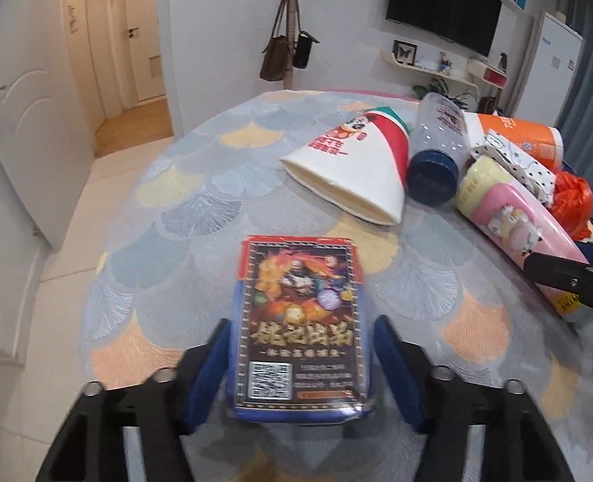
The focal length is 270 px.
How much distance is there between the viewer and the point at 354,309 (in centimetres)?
11.2

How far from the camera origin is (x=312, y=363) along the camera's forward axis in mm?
97

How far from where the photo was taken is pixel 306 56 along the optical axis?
3.801ft

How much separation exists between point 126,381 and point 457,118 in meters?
0.330

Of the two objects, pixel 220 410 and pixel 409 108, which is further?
pixel 409 108

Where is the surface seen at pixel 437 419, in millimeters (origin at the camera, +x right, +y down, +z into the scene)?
(38, 48, 52)

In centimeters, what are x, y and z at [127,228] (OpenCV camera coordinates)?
(-12.5, -1.1, 16.9)

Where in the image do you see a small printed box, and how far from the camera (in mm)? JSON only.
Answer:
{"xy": [301, 332], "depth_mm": 105}

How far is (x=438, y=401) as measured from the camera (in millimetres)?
59

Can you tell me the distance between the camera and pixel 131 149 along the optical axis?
5.484 ft

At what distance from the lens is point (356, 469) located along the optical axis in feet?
0.274

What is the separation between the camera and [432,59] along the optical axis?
1470mm

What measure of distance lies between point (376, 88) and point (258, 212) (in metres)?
1.897

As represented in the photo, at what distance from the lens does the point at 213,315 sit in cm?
13.2

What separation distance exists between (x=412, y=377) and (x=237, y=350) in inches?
2.64

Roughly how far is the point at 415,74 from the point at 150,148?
2028mm

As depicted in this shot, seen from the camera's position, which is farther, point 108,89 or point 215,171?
point 108,89

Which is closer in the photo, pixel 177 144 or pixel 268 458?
pixel 268 458
